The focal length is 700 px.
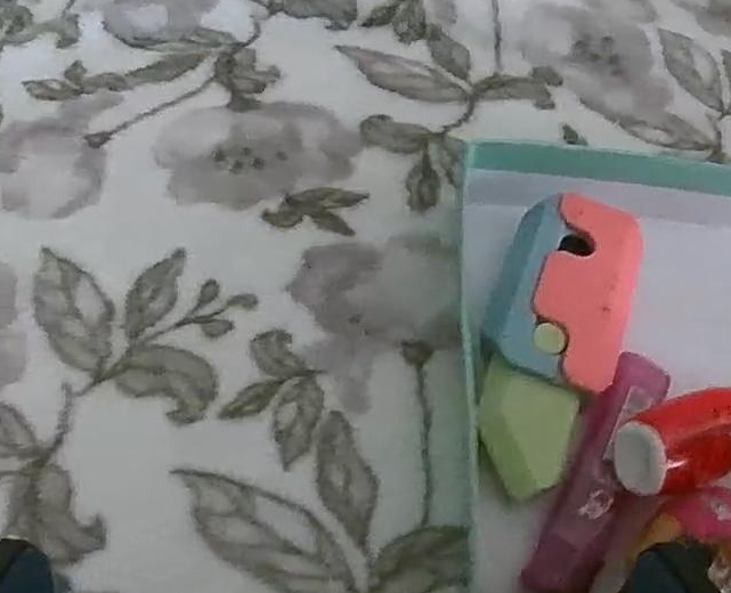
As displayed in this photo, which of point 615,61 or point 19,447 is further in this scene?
point 615,61

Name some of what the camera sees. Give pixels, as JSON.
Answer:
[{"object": "tray", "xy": [468, 365]}]

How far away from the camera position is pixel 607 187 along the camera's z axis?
23.9cm

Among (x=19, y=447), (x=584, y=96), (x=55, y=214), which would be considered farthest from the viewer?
(x=584, y=96)

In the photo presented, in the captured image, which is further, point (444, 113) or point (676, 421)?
point (444, 113)

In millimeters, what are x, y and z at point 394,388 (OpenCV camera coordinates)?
(9, 28, 212)

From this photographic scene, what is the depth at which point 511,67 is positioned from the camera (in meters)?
0.294

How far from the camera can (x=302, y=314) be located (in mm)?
224

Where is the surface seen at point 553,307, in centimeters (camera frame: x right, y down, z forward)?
(5.6, 0.3, 20.3)

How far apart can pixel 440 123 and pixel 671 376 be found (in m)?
0.131

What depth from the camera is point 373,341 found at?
220 mm

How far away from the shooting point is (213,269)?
23.1 cm

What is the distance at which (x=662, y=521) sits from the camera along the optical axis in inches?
6.26

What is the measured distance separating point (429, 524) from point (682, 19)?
0.298 m

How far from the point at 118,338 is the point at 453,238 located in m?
0.118

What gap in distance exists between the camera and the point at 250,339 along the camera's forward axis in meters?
0.219

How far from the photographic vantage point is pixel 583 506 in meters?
0.179

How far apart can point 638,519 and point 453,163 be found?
14.5 centimetres
